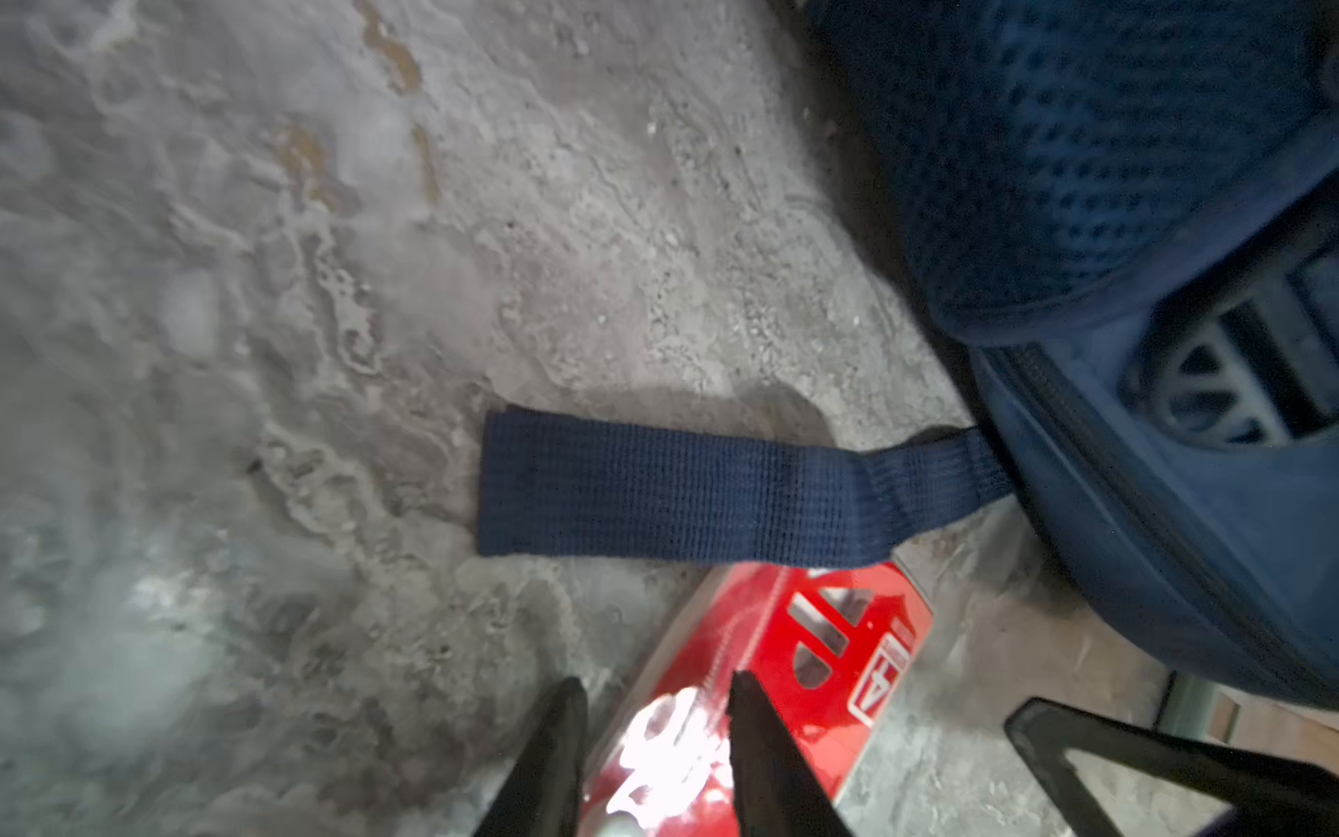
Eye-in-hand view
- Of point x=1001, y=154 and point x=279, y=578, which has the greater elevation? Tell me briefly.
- The one that's higher is point x=1001, y=154.
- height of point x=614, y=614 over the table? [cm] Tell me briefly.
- Relative to the table, the height of point x=614, y=614 is 0.0cm.
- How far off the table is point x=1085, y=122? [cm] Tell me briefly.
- Point x=1085, y=122 is 4.7cm above the table.
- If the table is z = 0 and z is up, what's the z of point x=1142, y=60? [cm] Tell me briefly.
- Measured up from the table, point x=1142, y=60 is at 5.1cm.
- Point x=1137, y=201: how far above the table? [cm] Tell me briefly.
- Relative to the table, the height of point x=1137, y=201 is 5.1cm.
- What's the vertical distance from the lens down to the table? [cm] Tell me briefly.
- The camera is 8.6cm above the table.
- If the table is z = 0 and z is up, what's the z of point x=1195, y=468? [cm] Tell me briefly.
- Measured up from the table, point x=1195, y=468 is at 5.1cm.
